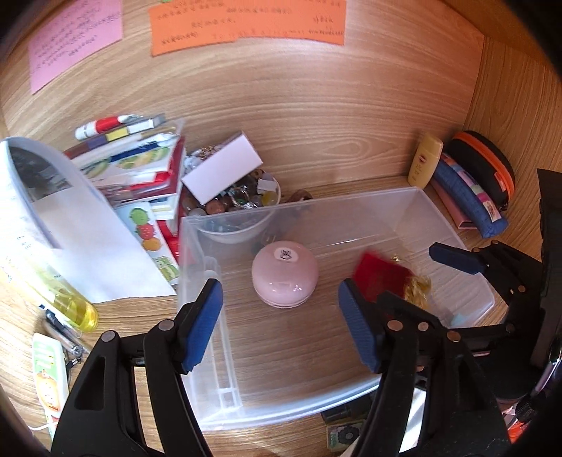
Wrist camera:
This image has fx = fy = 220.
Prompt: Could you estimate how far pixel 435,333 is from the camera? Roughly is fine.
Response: about 7 centimetres

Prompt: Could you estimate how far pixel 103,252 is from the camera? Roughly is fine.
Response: about 14 centimetres

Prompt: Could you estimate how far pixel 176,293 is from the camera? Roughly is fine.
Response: about 21 centimetres

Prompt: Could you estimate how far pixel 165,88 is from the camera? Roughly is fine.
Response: about 17 centimetres

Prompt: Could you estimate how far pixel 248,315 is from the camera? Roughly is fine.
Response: about 19 centimetres

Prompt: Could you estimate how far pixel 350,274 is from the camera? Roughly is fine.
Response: about 23 centimetres

